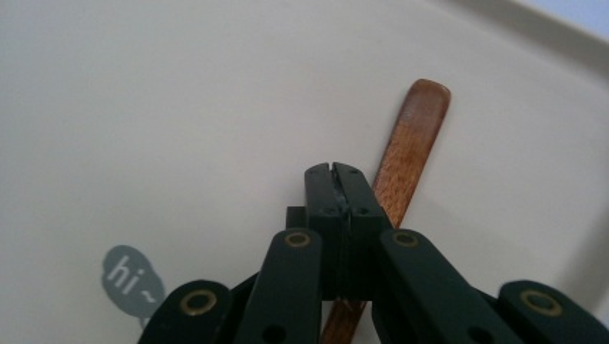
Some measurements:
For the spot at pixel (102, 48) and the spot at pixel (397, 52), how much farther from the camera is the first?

0.024 m farther.

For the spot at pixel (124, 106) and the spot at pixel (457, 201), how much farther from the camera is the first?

0.033 m farther.

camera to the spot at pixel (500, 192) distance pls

I'd estimate 0.111 m.

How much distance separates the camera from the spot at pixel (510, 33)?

Estimated at 0.130 m.

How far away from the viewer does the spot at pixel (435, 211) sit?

Somewhere near 0.112 m.

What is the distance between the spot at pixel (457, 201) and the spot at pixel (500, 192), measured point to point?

That's roughly 0.016 m.

